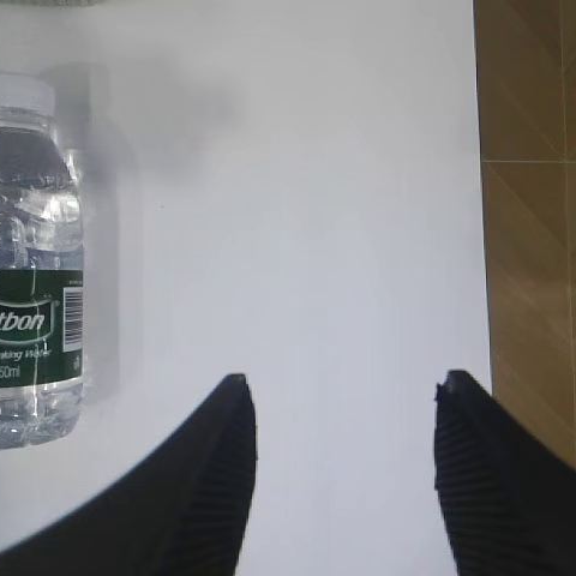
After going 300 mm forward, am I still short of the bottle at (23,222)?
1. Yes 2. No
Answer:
2. No
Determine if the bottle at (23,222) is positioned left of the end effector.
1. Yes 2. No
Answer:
1. Yes
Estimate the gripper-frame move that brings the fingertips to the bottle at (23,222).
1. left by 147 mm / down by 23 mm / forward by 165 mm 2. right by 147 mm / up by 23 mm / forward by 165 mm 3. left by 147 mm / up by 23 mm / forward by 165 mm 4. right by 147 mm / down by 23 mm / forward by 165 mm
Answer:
1. left by 147 mm / down by 23 mm / forward by 165 mm
